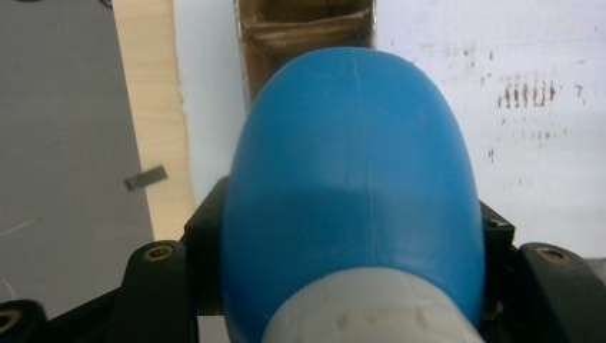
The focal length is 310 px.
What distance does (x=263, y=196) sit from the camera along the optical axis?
69mm

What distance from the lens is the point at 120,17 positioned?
0.411m

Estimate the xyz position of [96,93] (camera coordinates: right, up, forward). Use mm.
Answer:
(-730, 276, 1085)

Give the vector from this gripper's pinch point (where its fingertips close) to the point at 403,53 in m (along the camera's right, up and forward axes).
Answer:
(0.118, 0.158, 0.279)

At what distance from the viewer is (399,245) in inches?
2.42

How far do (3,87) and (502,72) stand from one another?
150.8 cm

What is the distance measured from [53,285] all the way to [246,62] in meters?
1.531

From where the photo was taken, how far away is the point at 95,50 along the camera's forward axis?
1055mm

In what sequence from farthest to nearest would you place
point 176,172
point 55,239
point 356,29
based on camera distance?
point 55,239, point 176,172, point 356,29

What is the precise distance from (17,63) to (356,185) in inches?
58.24

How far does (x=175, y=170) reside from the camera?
1.508 feet

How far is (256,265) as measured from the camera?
0.065m

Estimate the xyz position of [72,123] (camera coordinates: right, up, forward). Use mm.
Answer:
(-837, 175, 1114)

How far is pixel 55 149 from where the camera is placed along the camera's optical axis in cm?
114.0

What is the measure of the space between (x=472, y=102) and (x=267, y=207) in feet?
1.371

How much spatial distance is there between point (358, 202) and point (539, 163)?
0.472 meters

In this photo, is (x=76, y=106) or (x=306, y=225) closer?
(x=306, y=225)

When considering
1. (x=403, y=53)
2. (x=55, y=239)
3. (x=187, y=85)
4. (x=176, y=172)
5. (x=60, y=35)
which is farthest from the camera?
(x=55, y=239)

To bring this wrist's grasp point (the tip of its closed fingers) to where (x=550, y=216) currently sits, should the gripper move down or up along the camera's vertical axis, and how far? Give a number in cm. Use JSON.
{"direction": "down", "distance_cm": 5.6}

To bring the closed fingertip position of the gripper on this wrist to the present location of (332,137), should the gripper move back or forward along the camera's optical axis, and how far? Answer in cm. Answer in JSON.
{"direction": "back", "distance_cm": 4.4}

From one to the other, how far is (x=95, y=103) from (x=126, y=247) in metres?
0.560

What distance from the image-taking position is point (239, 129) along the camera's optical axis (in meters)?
0.430

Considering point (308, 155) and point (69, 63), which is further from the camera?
point (69, 63)

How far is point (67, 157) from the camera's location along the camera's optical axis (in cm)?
114.5

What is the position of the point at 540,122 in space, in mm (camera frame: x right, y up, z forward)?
(314, 66, 406)

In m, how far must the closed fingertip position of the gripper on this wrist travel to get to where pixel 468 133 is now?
0.370

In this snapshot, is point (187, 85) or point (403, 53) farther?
point (187, 85)
